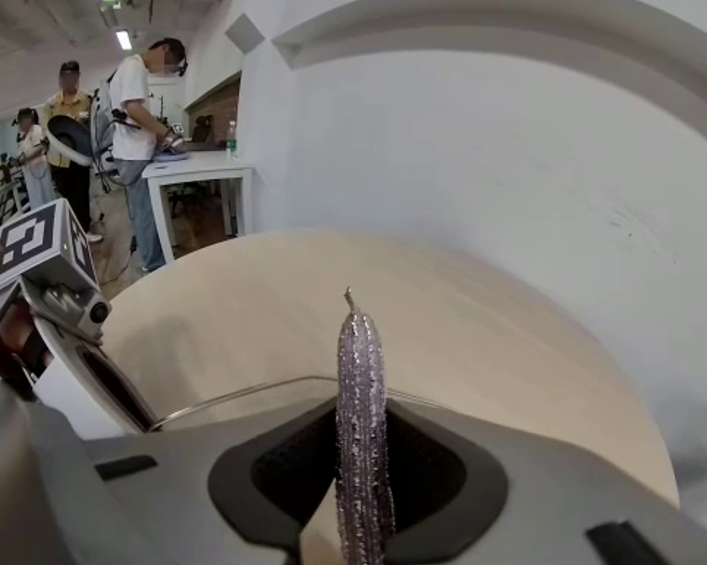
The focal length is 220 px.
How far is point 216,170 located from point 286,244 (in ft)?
3.171

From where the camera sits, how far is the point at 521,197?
476 mm

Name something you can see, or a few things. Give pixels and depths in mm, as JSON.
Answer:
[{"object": "white desk", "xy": [194, 169], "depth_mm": 950}]

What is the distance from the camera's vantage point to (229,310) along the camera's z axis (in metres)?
0.290

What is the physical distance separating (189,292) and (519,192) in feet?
2.480

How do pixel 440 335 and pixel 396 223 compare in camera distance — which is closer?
pixel 440 335

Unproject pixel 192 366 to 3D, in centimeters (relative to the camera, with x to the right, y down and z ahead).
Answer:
(-18.2, 9.4, 21.2)

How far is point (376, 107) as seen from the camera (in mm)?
713

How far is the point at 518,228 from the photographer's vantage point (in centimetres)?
50.5

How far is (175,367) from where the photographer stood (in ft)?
0.670

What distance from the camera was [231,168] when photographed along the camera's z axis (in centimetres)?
106.3

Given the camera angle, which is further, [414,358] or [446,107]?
[446,107]

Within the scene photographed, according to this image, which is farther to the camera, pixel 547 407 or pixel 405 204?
pixel 405 204

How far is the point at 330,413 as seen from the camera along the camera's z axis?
0.084 metres

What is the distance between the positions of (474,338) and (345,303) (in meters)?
0.218

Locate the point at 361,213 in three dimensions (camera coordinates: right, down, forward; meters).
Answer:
(0.034, -0.300, 0.937)

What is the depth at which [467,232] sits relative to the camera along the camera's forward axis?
0.622 metres

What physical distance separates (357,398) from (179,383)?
0.224 metres
